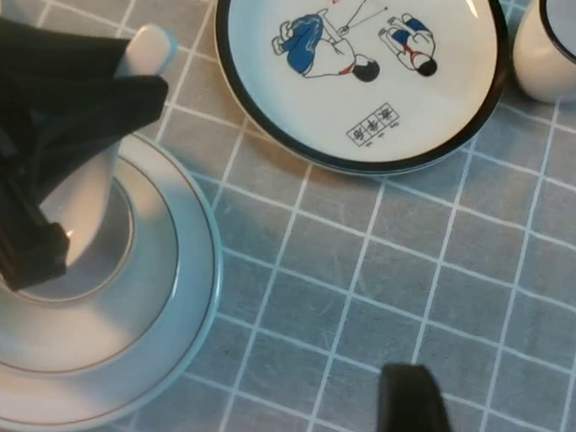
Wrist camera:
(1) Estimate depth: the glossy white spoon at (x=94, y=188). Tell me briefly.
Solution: I'd estimate 34.6 cm.
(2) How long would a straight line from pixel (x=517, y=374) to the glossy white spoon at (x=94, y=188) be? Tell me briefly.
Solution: Around 27.7 cm, point to point.
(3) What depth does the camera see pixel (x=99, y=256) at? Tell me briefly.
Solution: It's roughly 41.1 cm from the lens.
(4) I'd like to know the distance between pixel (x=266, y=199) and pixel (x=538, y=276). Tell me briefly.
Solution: They're about 17.8 cm apart.
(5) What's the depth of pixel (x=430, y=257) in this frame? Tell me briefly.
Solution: 47.7 cm or so.
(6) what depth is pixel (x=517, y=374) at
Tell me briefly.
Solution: Close to 46.2 cm.
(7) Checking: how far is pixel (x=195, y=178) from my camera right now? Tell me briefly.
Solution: About 47.1 cm from the camera.
